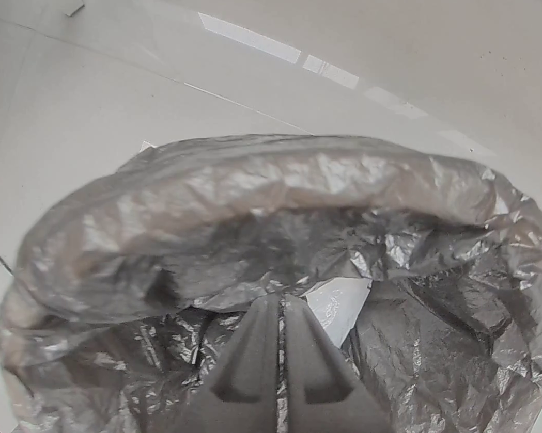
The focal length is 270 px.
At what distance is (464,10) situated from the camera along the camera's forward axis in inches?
9.60

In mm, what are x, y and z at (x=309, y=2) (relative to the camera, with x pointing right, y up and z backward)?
(44, 241, -241)

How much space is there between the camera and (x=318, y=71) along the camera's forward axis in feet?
0.868

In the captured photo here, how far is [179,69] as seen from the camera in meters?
0.257

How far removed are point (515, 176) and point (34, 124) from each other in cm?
68.2

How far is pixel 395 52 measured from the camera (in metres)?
0.261

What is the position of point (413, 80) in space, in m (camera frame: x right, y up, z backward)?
(0.174, 0.158, -0.270)

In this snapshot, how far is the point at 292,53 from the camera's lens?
0.258 metres

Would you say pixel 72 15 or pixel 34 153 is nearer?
pixel 72 15

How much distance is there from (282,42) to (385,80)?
129 mm

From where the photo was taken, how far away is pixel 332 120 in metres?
0.280

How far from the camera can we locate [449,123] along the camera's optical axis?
287 mm

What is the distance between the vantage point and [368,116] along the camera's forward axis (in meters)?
0.281

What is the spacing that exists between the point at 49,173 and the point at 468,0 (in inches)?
24.35

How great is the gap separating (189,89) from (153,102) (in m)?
0.045

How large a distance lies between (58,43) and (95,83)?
87 mm

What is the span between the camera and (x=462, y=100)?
0.915 ft

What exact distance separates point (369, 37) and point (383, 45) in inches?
0.77

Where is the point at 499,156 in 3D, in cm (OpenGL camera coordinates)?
(32.6, 7.0, -30.2)
